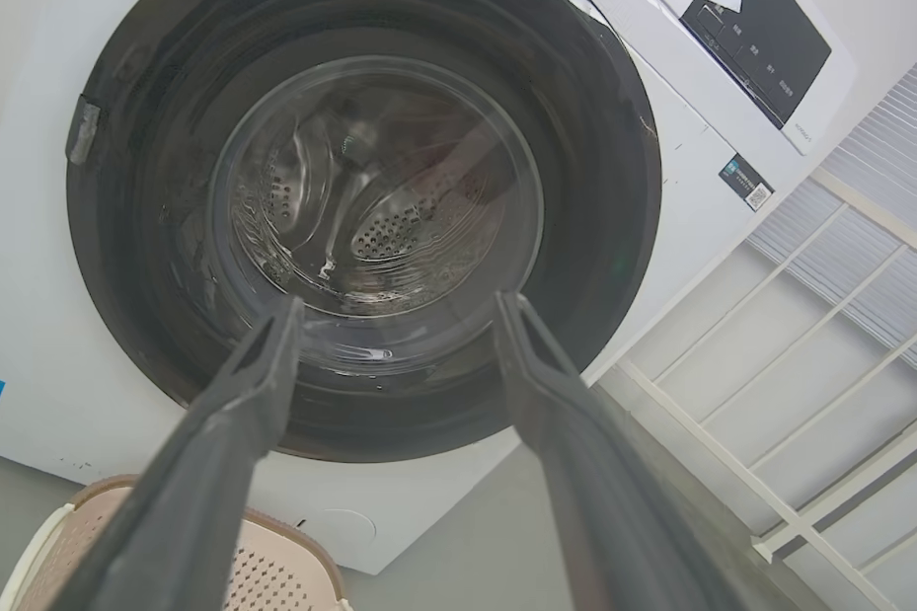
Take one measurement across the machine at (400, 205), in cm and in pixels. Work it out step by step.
True size ≈ 62.0 cm
Opposite edges: (16, 85), (681, 294)
Apparent size = √((681 - 16)² + (294 - 85)²) = 697 px
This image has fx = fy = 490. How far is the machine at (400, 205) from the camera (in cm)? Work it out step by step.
Distance from the camera = focal length × true size / apparent size = 490 × 62.0 / 697 = 43.6 cm
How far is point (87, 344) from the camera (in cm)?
46.6
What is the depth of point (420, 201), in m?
0.477
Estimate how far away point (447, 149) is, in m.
0.439
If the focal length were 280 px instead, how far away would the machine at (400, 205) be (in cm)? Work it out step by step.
Distance from the camera = focal length × true size / apparent size = 280 × 62.0 / 697 = 24.9 cm
